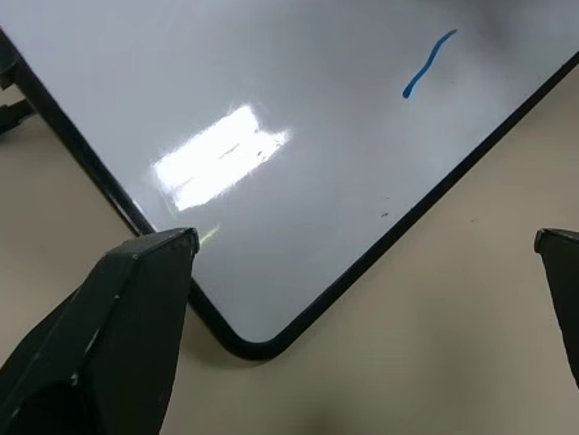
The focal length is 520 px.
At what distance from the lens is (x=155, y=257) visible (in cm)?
8.3

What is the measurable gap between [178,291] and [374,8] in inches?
5.24

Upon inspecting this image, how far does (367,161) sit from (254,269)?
0.052 m

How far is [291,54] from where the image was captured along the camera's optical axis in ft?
0.542

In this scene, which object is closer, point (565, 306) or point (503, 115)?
point (565, 306)

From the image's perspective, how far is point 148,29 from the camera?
149 millimetres

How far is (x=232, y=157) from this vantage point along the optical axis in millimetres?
151

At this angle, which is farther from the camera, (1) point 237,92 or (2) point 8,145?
(2) point 8,145

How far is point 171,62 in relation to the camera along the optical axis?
14.9cm

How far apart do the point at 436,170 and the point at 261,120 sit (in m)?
0.063

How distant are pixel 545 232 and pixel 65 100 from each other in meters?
0.120

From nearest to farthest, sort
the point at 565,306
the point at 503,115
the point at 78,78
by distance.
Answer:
the point at 565,306
the point at 78,78
the point at 503,115

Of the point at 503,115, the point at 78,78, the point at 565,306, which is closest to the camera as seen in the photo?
the point at 565,306

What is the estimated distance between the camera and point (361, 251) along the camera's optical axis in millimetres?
157

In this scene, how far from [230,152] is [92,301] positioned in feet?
0.284

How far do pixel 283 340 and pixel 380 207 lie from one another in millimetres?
53

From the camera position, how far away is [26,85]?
13.4 centimetres

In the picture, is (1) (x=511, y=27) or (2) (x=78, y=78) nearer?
(2) (x=78, y=78)

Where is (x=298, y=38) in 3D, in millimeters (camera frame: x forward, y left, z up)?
(167, -3, 58)

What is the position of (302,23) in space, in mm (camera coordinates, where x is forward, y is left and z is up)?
(169, -4, 64)

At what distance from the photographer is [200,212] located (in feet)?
0.471

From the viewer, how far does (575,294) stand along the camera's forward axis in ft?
0.284

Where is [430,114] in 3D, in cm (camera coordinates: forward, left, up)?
(18.1, -5.0, 3.7)
